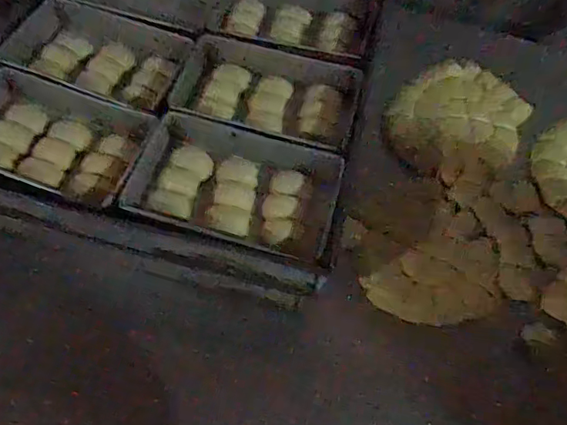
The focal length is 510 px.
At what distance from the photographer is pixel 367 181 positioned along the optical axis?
0.626 meters

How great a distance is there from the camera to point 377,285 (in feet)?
1.910

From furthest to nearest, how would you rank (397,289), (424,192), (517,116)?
(517,116), (424,192), (397,289)

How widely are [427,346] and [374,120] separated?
28.6 cm

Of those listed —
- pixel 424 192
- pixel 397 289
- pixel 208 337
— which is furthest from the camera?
pixel 424 192

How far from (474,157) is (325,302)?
29.5 centimetres

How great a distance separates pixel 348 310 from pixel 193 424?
0.201 m

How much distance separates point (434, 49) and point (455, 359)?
0.426m

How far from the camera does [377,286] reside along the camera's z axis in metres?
0.582

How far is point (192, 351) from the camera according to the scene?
0.533 metres

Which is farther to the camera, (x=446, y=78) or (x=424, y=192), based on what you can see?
(x=446, y=78)

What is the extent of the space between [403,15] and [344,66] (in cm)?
12.9

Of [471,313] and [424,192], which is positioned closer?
[471,313]

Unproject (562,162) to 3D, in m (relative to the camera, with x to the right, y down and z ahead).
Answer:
(0.359, -0.064, 0.688)

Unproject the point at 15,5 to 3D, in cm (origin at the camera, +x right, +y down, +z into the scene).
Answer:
(-32.2, -24.9, 59.5)

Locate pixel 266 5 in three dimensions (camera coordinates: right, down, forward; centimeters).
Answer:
(-2.3, -28.6, 70.5)

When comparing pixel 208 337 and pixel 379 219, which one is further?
pixel 379 219

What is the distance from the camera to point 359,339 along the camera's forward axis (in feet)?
1.815

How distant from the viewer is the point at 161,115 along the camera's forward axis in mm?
556

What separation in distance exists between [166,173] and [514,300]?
0.406 metres

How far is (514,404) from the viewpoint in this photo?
528 mm

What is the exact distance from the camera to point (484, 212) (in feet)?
2.112

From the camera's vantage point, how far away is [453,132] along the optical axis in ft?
2.282
